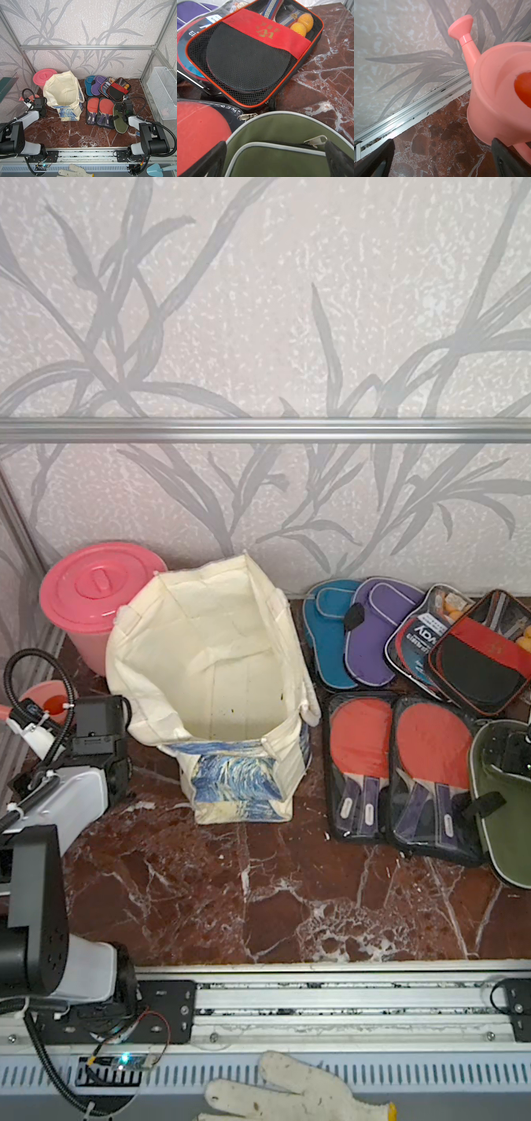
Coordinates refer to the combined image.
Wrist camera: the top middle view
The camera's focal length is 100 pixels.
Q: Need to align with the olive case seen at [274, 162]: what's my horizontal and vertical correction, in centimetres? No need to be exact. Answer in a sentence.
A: Aligning the claw with the olive case seen at [274, 162] in the gripper frame takes 0 cm to the left and 3 cm down.
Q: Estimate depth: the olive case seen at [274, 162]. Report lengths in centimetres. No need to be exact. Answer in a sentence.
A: The depth at the olive case seen at [274, 162] is 11 cm.
